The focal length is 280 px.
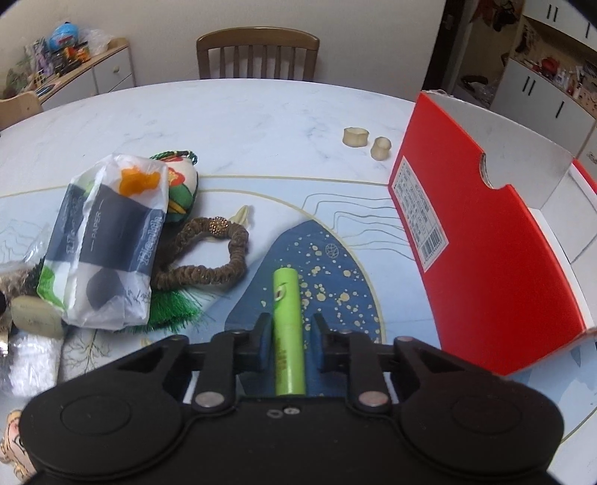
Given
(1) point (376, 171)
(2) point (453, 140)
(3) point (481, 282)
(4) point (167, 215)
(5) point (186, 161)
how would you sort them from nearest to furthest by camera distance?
1. (3) point (481, 282)
2. (2) point (453, 140)
3. (4) point (167, 215)
4. (5) point (186, 161)
5. (1) point (376, 171)

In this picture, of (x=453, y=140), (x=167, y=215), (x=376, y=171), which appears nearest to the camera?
(x=453, y=140)

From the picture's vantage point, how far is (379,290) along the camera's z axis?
7.79 inches

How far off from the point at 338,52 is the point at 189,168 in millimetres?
1078

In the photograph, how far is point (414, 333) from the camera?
0.18 m

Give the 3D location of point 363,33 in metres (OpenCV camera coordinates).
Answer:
(0.287, -0.903, 0.840)

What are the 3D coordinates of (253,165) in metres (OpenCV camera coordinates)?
(-0.041, -0.091, 0.272)

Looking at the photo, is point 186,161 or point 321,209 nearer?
point 186,161

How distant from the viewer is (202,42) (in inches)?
29.55

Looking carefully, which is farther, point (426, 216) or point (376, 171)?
point (376, 171)

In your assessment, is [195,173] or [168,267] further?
[195,173]

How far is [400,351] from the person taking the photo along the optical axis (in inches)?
3.32

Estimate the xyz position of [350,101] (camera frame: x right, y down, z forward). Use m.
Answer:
(0.094, -0.255, 0.405)

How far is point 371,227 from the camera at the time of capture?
0.771 ft

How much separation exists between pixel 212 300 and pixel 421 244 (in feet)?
0.54

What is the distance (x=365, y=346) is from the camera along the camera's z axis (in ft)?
0.28

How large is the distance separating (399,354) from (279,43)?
1.10m

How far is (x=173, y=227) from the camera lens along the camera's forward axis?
0.20 metres

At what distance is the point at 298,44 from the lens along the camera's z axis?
808 mm

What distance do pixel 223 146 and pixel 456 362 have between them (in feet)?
0.99

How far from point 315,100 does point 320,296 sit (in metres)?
0.34

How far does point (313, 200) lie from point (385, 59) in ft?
3.66

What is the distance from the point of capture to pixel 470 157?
0.459ft
